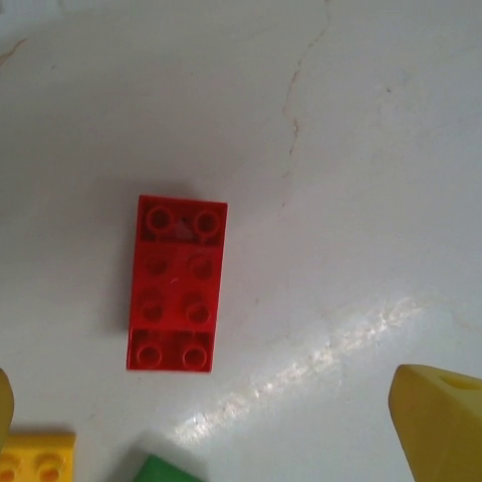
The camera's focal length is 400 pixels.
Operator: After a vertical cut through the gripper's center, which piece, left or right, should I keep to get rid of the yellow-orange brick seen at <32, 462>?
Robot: right
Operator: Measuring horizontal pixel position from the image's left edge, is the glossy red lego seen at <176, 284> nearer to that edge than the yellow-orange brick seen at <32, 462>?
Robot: no
